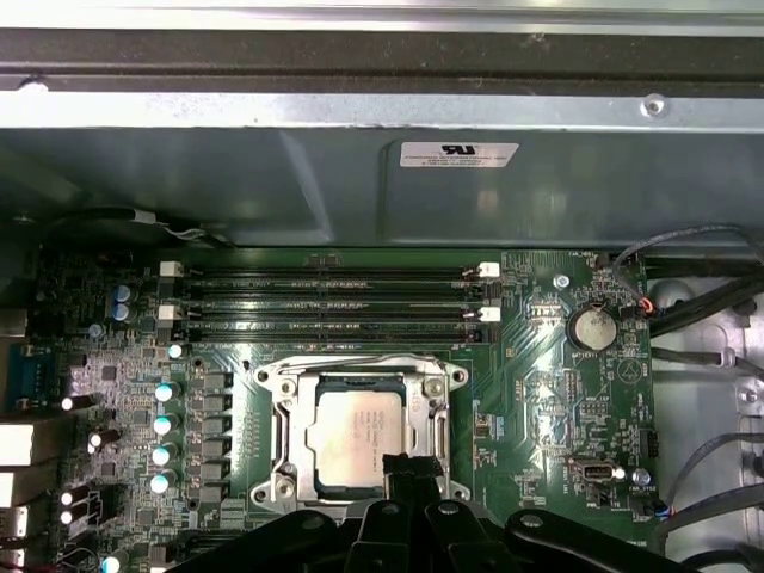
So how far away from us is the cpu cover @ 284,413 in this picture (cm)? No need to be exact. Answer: 22cm
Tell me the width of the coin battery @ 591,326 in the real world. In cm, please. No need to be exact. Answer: 2cm
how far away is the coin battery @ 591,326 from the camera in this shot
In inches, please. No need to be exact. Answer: 9in
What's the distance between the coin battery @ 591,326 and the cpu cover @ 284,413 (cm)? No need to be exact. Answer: 15cm
